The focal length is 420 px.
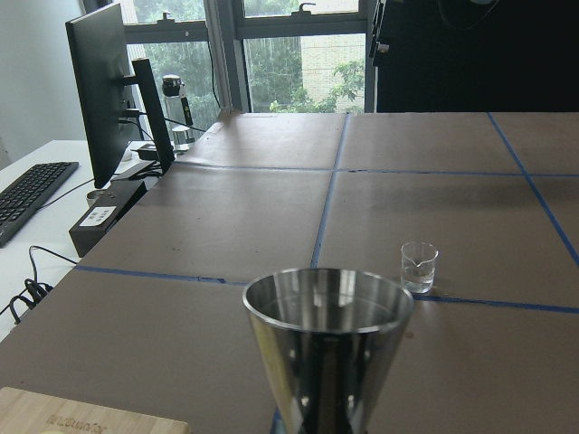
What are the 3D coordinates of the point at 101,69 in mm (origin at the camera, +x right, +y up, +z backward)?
(-395, 315, -880)

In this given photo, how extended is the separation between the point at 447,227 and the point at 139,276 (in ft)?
1.724

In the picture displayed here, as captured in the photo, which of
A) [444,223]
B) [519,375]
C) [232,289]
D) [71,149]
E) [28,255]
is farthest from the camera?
[71,149]

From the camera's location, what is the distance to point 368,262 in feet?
2.194

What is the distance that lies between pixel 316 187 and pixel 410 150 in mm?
287

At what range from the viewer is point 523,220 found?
2.421 ft

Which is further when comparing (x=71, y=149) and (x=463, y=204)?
(x=71, y=149)

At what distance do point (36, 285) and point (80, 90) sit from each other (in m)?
0.360

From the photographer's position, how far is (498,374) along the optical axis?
478 mm

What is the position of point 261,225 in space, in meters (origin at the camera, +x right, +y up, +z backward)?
(-0.054, -0.012, -0.781)

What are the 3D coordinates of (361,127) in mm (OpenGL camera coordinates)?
(199, 255, -1173)

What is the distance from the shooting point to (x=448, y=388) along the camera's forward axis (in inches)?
18.41

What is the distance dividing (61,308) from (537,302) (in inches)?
26.56

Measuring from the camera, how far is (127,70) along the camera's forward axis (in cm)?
108.1

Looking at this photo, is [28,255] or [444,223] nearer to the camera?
[444,223]

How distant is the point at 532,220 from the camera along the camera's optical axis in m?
0.736

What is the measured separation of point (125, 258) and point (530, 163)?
0.854m

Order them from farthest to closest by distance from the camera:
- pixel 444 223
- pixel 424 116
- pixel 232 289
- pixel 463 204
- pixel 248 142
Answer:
pixel 424 116 → pixel 248 142 → pixel 463 204 → pixel 444 223 → pixel 232 289

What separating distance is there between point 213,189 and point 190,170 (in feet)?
0.419

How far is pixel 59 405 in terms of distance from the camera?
0.461 metres

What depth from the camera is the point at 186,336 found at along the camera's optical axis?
0.559 metres

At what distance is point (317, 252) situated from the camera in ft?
2.288
